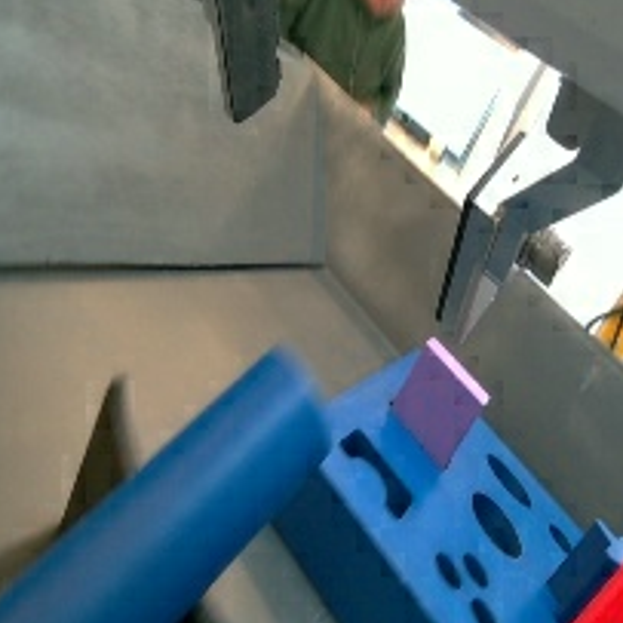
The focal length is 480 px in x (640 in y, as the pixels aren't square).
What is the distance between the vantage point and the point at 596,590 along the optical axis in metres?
0.300

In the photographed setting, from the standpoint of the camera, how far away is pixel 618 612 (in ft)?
0.783

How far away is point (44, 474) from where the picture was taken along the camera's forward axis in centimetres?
24.6

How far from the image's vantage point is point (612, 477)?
0.475 meters

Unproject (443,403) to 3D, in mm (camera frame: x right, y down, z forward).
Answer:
(97, 50, 350)

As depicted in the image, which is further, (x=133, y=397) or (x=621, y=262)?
(x=621, y=262)

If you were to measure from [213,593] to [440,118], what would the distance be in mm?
1674

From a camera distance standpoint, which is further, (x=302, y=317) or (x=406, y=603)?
(x=302, y=317)

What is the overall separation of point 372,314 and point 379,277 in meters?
0.035

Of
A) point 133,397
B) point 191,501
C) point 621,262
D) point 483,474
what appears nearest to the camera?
point 191,501

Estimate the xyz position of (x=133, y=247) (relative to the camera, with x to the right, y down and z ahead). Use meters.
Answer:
(-0.145, -0.040, 0.391)

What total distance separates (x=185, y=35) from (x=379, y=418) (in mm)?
328

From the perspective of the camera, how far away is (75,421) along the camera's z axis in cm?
27.5

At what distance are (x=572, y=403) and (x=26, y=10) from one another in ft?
1.817

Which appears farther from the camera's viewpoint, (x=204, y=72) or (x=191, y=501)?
(x=204, y=72)

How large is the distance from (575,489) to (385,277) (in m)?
0.267

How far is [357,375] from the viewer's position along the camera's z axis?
49.0 cm

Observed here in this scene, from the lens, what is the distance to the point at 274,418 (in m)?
0.173

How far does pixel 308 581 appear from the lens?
11.53 inches

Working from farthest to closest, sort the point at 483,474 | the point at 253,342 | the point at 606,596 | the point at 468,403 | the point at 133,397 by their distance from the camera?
the point at 253,342
the point at 483,474
the point at 468,403
the point at 133,397
the point at 606,596

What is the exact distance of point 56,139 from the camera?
0.345 metres

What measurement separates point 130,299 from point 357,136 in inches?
14.20

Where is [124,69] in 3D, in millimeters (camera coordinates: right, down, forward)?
(-157, -153, 396)
